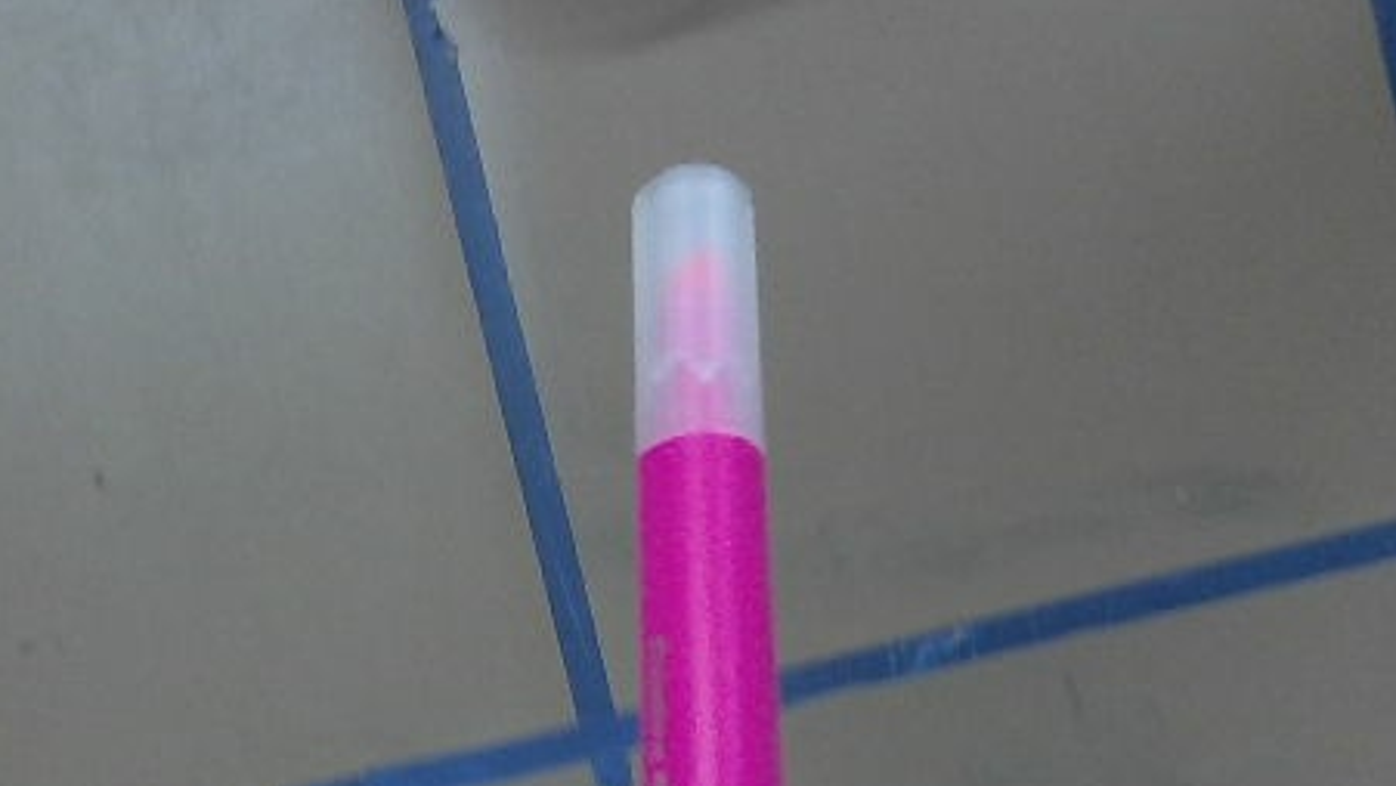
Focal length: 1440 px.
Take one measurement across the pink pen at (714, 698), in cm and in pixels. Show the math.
Real span ≈ 1.5 cm
Edges: (641, 702), (774, 696)
Apparent span = √((774 - 641)² + (702 - 696)²) = 133 px
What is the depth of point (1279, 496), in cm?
36.9
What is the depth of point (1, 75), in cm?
36.8
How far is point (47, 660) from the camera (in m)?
0.372
